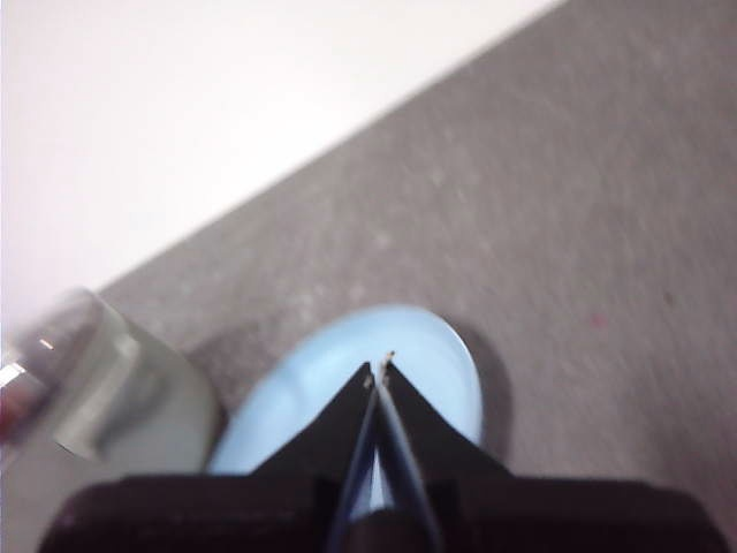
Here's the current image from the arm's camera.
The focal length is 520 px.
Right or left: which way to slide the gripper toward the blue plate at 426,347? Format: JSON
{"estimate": "right"}

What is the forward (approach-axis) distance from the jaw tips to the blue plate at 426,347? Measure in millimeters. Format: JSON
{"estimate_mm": 185}

